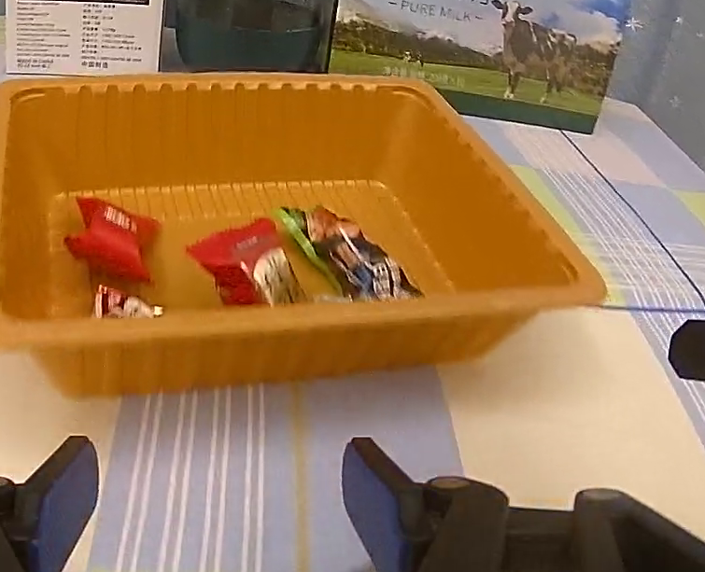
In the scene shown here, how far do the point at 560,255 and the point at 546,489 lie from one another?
11.1 centimetres

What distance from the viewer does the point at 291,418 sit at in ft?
0.975

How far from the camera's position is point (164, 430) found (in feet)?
0.904

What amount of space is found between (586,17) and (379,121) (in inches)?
11.14

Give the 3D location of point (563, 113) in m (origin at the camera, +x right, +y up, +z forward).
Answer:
(0.207, 0.163, 0.638)

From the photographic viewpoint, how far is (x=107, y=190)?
39.3cm

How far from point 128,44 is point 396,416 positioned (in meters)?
0.399

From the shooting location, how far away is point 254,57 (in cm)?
54.6

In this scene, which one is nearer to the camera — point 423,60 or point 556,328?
point 556,328

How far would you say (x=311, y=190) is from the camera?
0.440m

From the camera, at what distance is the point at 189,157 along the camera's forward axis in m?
0.405

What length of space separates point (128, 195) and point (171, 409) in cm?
16.4

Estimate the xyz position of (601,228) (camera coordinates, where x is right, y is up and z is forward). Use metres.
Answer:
(0.188, 0.042, 0.499)

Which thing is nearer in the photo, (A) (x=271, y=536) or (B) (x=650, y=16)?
(A) (x=271, y=536)

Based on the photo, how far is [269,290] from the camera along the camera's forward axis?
0.306 m

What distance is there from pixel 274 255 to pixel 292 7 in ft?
1.018

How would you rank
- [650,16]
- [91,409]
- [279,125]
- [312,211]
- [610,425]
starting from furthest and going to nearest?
[650,16]
[279,125]
[312,211]
[610,425]
[91,409]

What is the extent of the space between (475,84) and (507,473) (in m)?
0.408

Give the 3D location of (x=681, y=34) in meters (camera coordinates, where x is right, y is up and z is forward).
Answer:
(0.455, 0.327, 0.821)

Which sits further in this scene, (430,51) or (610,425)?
(430,51)

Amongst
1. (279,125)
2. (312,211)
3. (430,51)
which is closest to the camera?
(312,211)

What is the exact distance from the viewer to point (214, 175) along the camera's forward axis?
0.417m

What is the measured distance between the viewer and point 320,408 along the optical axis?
305 mm
